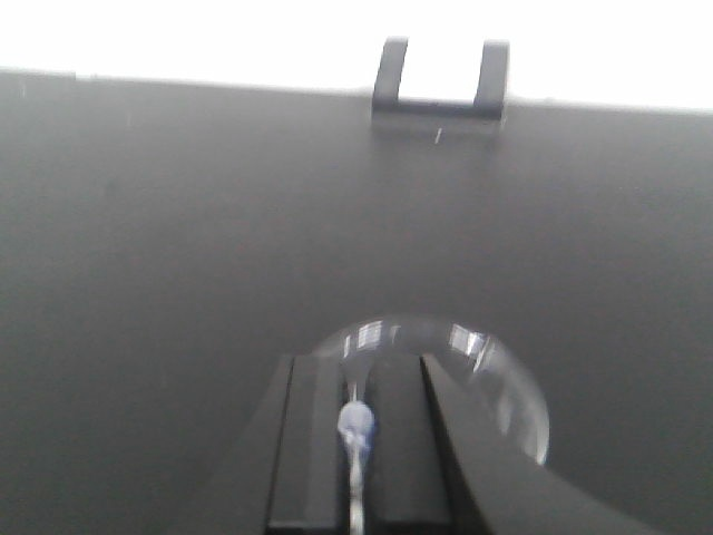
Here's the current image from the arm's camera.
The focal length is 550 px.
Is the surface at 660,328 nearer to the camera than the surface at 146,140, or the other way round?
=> the surface at 660,328
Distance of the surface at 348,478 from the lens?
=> 8.5 cm
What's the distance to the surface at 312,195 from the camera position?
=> 49.4 cm
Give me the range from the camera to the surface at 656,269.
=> 39.3 cm
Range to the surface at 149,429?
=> 28.4 cm
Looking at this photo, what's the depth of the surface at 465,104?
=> 61.4 cm
